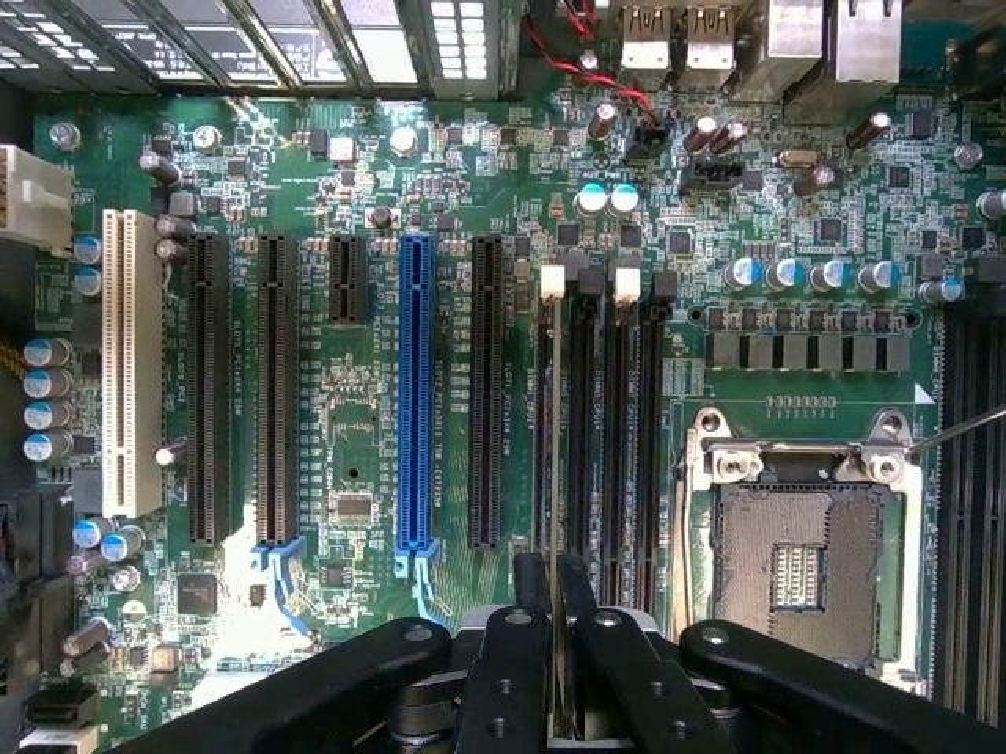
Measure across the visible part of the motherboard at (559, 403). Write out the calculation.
Physical span: about 26.6 cm
Edges: (67, 422), (940, 389)
Apparent span = sqrt((940 - 67)^2 + (422 - 389)^2) = 874 px
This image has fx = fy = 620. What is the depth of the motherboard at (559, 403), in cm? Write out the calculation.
Depth = focal length * physical span / apparent span = 620 * 26.6 / 874 = 18.9 cm
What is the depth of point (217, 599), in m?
0.187
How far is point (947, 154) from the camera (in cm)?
18.7
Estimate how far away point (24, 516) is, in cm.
16.7
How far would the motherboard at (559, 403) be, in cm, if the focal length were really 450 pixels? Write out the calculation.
Depth = focal length * physical span / apparent span = 450 * 26.6 / 874 = 13.7 cm
